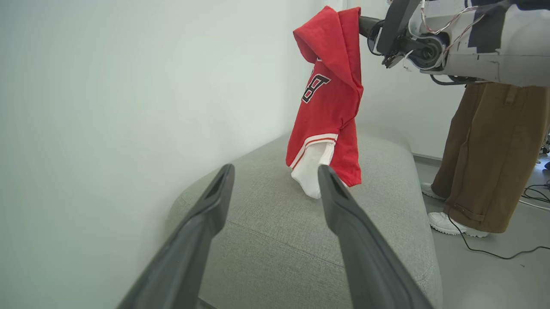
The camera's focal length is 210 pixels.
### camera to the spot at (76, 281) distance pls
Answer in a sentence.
The camera sees the spot at (76, 281) at a depth of 365 mm.

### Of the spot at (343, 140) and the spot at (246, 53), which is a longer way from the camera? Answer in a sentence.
Of the spot at (343, 140) and the spot at (246, 53), the one farther from the camera is the spot at (246, 53).

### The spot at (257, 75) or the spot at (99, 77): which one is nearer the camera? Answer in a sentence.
Of the spot at (99, 77) and the spot at (257, 75), the one nearer the lens is the spot at (99, 77).

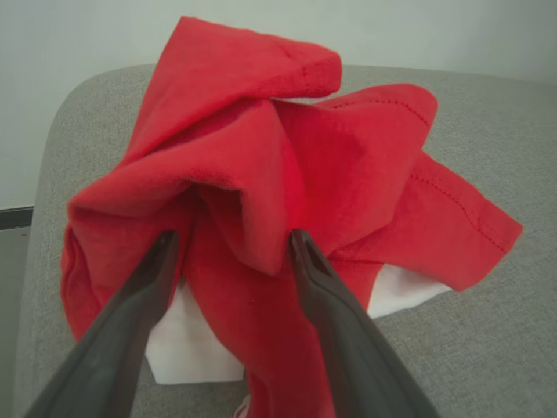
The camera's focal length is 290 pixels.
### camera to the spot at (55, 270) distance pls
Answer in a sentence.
The camera sees the spot at (55, 270) at a depth of 127 mm.

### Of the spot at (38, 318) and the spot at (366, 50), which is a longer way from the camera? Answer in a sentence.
Of the spot at (38, 318) and the spot at (366, 50), the one farther from the camera is the spot at (366, 50).

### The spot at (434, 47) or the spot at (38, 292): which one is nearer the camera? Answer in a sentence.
Of the spot at (38, 292) and the spot at (434, 47), the one nearer the lens is the spot at (38, 292).

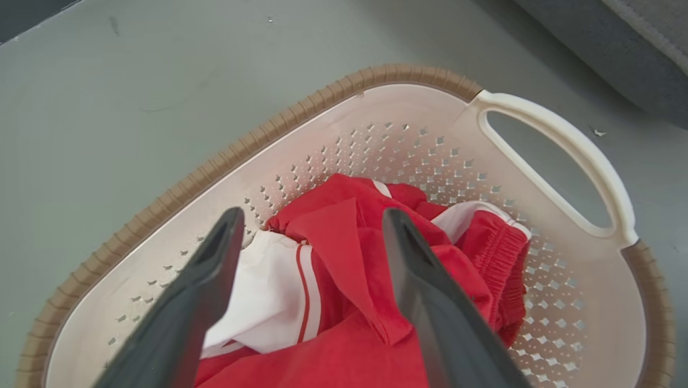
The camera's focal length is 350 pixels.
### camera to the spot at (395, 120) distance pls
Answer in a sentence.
The camera sees the spot at (395, 120) at a depth of 250 mm.

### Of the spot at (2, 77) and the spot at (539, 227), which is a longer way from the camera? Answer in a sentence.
Of the spot at (2, 77) and the spot at (539, 227), the one farther from the camera is the spot at (2, 77).

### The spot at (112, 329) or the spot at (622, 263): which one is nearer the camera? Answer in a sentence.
Of the spot at (622, 263) and the spot at (112, 329), the one nearer the lens is the spot at (112, 329).

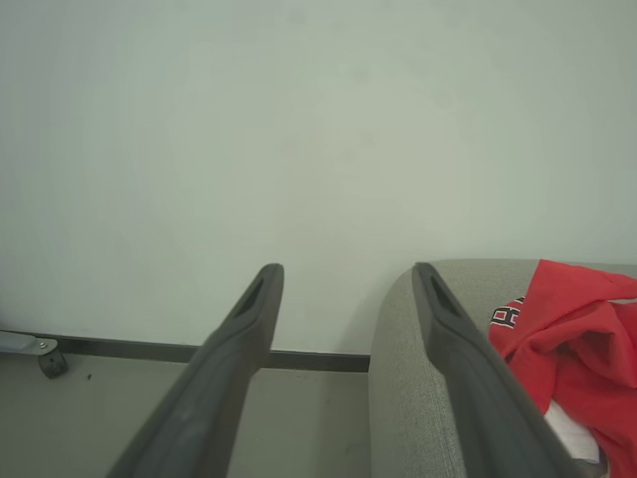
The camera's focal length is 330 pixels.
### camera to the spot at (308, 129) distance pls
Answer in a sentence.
The camera sees the spot at (308, 129) at a depth of 491 mm.

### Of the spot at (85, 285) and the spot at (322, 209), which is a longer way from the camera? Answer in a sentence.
Of the spot at (85, 285) and the spot at (322, 209), the one farther from the camera is the spot at (85, 285).

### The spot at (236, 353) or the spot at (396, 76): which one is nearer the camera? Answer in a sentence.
Of the spot at (396, 76) and the spot at (236, 353), the one nearer the lens is the spot at (236, 353).

